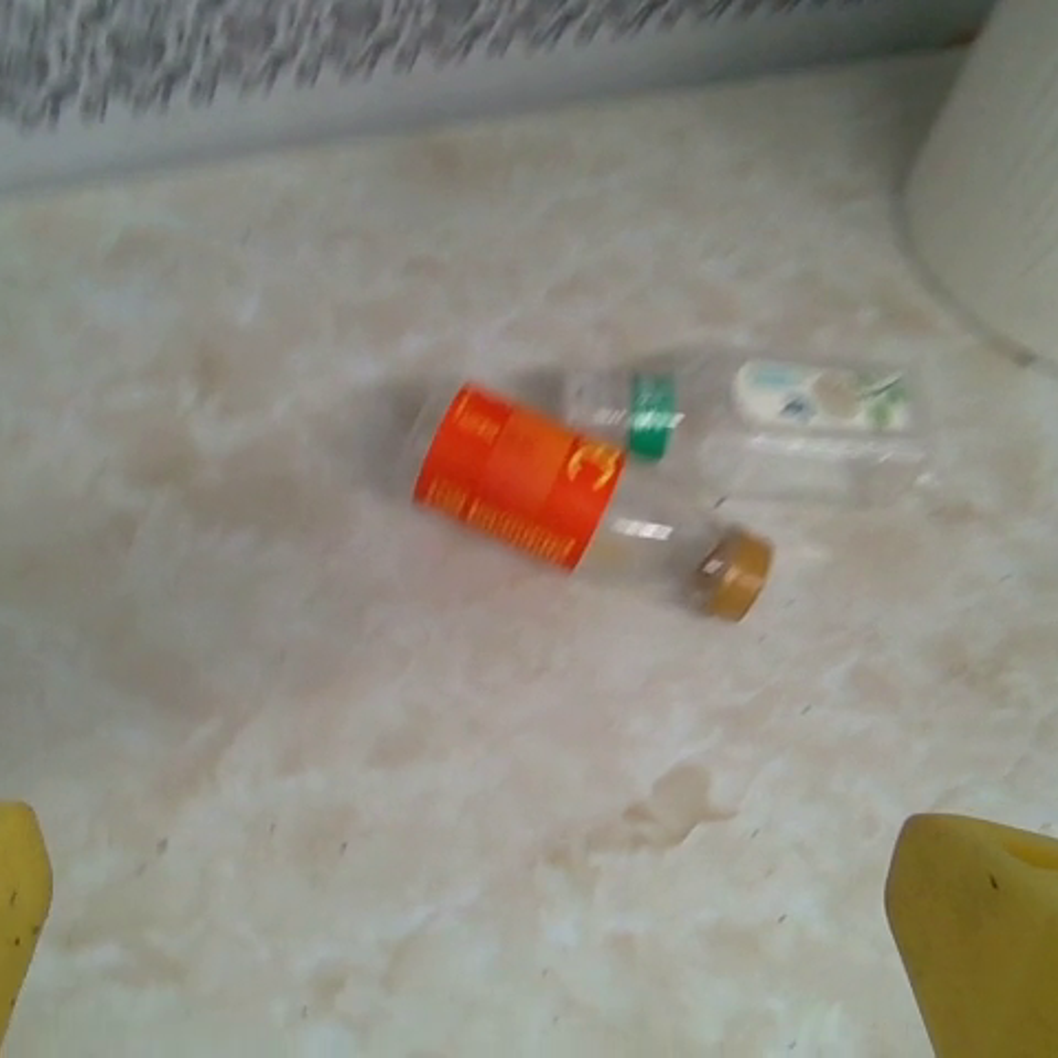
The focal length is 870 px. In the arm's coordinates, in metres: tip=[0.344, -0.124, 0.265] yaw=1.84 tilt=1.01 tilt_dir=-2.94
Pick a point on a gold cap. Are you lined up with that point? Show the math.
Gold cap: at (737, 563)
Going straight down, the gripper lands at: (394, 1001)
Offset right in the image: about 0.133 m
Offset up in the image: about 0.159 m
Image right, in the arm's axes = (cos(yaw), sin(yaw)) = (cos(1.84), sin(1.84)) = (-0.266, 0.964)
Image up, in the arm's axes = (-sin(yaw), cos(yaw)) = (-0.964, -0.266)
Move = offset right * image right + offset up * image up = 0.133 * (-0.266, 0.964) + 0.159 * (-0.964, -0.266) = (-0.189, 0.086) m
Target = tip + move = (0.344, -0.124) + (-0.189, 0.086) = (0.155, -0.038) m
Length of the move = sqrt((-0.189)^2 + 0.086^2) = 0.208 m
Lined up (within 0.02 m)? 0.208 >= 0.02, so no
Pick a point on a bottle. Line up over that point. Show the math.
Bottle: at (556, 494)
Going straight down, the gripper lands at: (394, 1001)
Offset right in the image: about 0.055 m
Offset up in the image: about 0.177 m
Image right, in the arm's axes = (cos(yaw), sin(yaw)) = (cos(1.84), sin(1.84)) = (-0.266, 0.964)
Image up, in the arm's axes = (-sin(yaw), cos(yaw)) = (-0.964, -0.266)
Move = offset right * image right + offset up * image up = 0.055 * (-0.266, 0.964) + 0.177 * (-0.964, -0.266) = (-0.185, 0.006) m
Target = tip + move = (0.344, -0.124) + (-0.185, 0.006) = (0.159, -0.118) m
Length of the move = sqrt((-0.185)^2 + 0.006^2) = 0.185 m
Lined up to begin with (within 0.02 m)? 0.185 >= 0.02, so no
